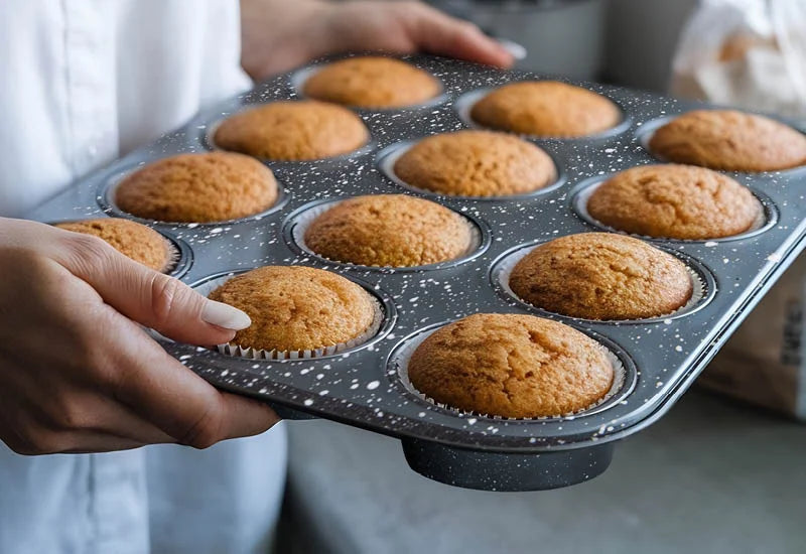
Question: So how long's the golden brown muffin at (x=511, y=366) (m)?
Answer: around 0.063 metres

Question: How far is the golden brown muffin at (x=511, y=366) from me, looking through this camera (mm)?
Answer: around 496 millimetres

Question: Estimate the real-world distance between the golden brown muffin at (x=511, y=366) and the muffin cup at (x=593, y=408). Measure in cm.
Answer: around 3.2 centimetres

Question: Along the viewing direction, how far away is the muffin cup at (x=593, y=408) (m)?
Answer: around 0.476 metres

